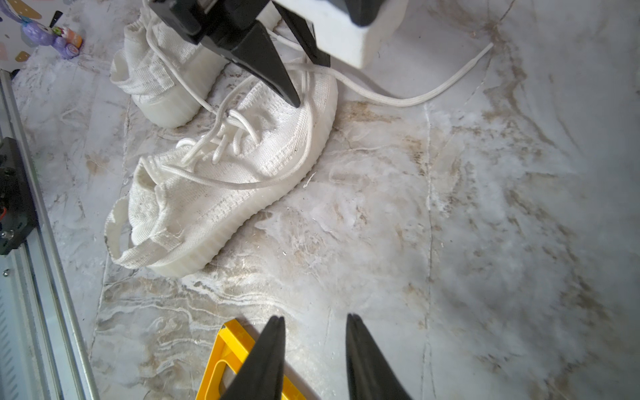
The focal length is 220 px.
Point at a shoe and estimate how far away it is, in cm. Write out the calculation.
Position in the image: (185, 207)
Endpoints: (115, 262), (327, 75)
Apparent span = sqrt((327 - 115)^2 + (262 - 75)^2) = 283 px
Actual span ≈ 22.1 cm
Distance from the camera = focal length * actual span / apparent span = 220 * 22.1 / 283 = 17.2 cm
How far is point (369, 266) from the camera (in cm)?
18.0
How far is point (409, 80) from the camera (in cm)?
20.0
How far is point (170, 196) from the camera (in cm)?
16.6
